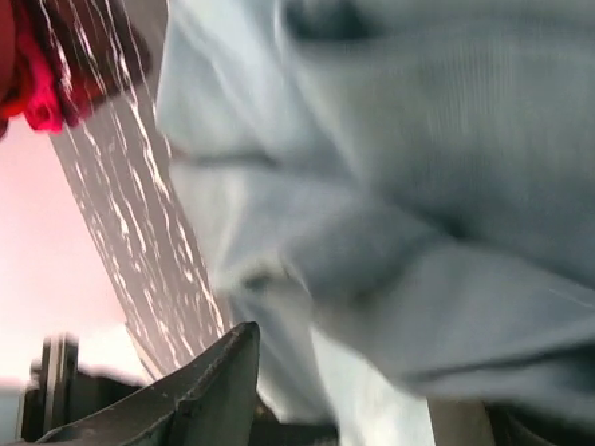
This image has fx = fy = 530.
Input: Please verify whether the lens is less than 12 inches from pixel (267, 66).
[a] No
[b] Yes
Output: [b] Yes
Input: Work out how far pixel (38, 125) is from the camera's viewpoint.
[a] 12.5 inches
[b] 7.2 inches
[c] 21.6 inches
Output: [c] 21.6 inches
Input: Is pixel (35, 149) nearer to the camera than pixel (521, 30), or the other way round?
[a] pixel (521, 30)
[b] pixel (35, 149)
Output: [a] pixel (521, 30)
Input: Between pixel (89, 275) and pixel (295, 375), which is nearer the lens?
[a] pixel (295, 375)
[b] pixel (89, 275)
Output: [a] pixel (295, 375)
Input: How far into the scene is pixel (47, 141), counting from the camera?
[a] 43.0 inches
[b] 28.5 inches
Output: [b] 28.5 inches
